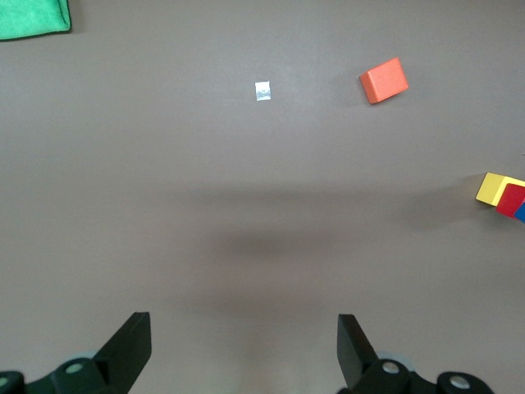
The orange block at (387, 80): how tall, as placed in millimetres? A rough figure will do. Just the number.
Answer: 51
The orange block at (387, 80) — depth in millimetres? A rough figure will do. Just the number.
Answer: 474
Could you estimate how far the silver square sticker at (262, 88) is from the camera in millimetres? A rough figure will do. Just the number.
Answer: 535
